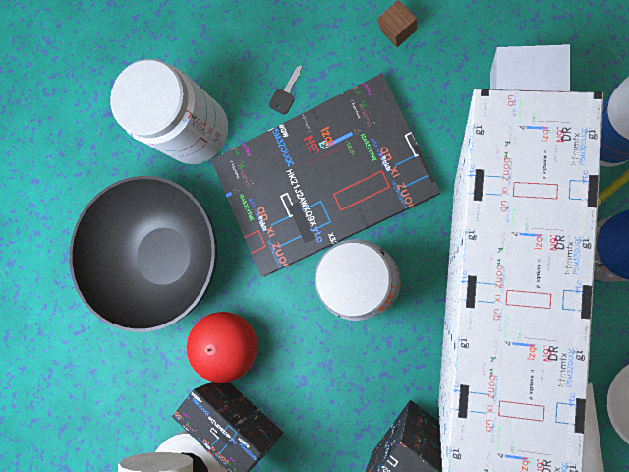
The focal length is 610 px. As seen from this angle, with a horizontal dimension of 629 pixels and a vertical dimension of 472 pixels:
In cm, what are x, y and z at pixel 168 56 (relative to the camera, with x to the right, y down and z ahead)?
(-15.4, -18.9, 64.4)

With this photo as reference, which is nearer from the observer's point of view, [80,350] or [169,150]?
[169,150]

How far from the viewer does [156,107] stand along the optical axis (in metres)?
0.52

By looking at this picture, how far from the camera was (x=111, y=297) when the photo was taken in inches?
23.84

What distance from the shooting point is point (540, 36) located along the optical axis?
57.4 cm

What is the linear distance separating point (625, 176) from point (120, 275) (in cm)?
48.9

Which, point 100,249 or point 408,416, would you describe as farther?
point 100,249

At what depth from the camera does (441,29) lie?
1.942ft

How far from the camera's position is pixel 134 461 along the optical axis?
0.50 m

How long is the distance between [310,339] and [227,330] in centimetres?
8.6

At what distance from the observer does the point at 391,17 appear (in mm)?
576

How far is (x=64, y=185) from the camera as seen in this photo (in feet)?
2.15

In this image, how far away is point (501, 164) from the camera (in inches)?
11.83

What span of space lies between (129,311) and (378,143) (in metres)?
0.29

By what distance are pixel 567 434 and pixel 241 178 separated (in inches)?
15.80

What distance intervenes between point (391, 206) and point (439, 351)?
5.60 inches

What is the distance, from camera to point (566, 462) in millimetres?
283

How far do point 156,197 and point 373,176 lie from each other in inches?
8.54

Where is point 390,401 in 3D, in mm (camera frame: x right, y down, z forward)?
(71, 155, 570)

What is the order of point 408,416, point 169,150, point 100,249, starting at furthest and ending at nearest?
point 100,249 → point 169,150 → point 408,416

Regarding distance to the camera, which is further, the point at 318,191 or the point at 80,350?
the point at 80,350

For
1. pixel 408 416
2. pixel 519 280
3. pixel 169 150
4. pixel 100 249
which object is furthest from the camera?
pixel 100 249

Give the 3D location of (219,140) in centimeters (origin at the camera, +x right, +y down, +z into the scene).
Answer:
(-9.4, -9.5, 60.4)
